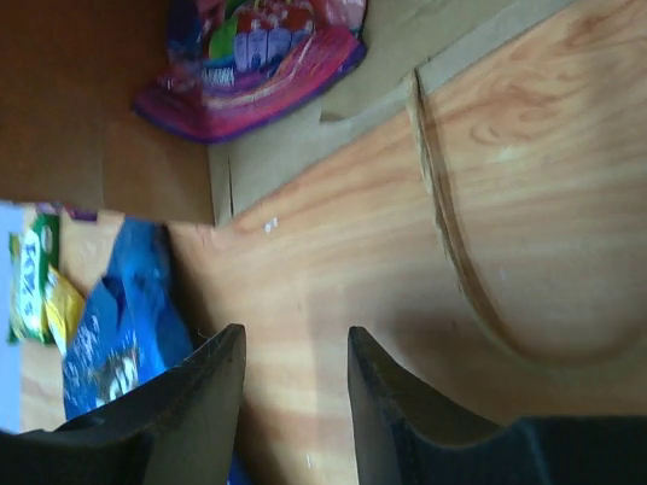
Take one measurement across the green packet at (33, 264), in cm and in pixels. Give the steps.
True span ≈ 12.4 cm
Edge pixels: (33, 220), (33, 339)
Apparent span = 339 - 220 = 119 px
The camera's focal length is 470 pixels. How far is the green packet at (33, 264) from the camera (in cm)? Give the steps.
Distance from the camera = focal length · true span / apparent span = 470 · 12.4 / 119 = 49.0 cm
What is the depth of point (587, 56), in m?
0.112
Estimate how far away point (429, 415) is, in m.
0.079
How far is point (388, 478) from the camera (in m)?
0.063
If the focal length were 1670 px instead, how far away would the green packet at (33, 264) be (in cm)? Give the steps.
Distance from the camera = focal length · true span / apparent span = 1670 · 12.4 / 119 = 174.0 cm
